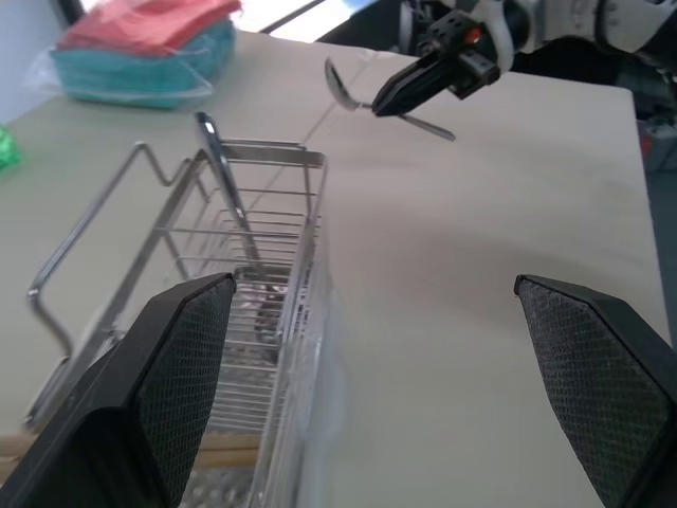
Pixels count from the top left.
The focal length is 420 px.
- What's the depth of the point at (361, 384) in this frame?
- 29.5cm.
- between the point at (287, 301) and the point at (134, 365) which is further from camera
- The point at (287, 301).
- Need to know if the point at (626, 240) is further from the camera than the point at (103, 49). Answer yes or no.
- No.
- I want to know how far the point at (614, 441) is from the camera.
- 6.7cm.
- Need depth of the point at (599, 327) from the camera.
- 7.1cm.
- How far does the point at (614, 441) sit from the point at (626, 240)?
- 39.6cm.
